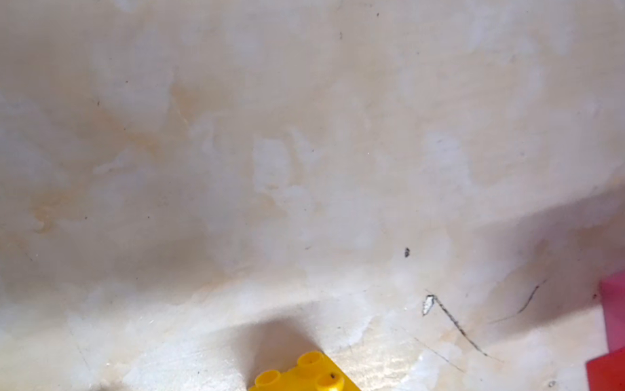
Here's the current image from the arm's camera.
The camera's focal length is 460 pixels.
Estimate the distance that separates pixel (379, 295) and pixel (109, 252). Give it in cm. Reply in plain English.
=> Around 9.8 cm, point to point.
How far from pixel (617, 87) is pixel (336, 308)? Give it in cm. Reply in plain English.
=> Approximately 13.2 cm.
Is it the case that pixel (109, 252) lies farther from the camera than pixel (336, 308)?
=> No.
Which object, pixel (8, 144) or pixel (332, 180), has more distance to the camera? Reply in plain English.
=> Farther: pixel (332, 180)
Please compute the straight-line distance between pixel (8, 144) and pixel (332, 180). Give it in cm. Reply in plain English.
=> My estimate is 10.8 cm.
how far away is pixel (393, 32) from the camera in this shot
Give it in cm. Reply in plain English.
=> About 17.2 cm.
